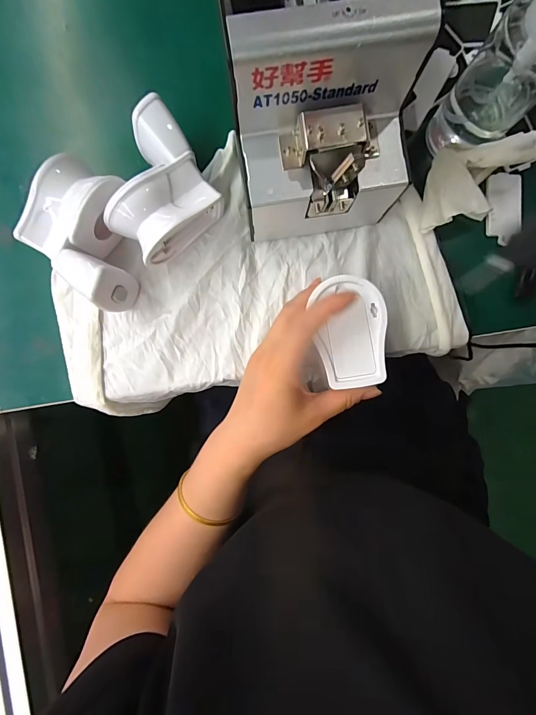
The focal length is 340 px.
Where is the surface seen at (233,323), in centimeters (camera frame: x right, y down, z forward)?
(-3.4, -3.4, 33.2)

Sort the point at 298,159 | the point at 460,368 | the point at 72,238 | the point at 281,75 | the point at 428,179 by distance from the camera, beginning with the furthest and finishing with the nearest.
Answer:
1. the point at 460,368
2. the point at 428,179
3. the point at 72,238
4. the point at 298,159
5. the point at 281,75

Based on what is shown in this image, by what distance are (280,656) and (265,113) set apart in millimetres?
333

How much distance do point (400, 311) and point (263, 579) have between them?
0.855 feet

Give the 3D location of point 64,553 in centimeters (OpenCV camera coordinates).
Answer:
(-51.2, 49.3, 84.7)

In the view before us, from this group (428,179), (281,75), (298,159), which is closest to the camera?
(281,75)

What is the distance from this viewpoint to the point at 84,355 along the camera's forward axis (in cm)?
33.1

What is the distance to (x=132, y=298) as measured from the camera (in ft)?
1.054

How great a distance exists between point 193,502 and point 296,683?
0.151 m

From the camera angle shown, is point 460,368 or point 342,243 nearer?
point 342,243

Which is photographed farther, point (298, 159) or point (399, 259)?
point (399, 259)

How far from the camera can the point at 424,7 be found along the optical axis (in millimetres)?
192

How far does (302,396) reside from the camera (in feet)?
0.869

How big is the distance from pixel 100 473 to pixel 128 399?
744 millimetres

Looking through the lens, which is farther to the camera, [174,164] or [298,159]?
[174,164]

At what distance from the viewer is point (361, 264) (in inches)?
13.01

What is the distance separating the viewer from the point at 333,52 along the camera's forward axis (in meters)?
0.199

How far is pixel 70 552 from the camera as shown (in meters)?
0.858

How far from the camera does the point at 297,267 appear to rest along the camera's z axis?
335 mm

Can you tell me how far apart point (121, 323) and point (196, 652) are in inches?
10.50

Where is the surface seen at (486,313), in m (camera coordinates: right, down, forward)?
(0.217, -0.044, 0.334)

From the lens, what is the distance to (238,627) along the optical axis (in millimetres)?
189

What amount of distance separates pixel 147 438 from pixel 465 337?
93.0 centimetres
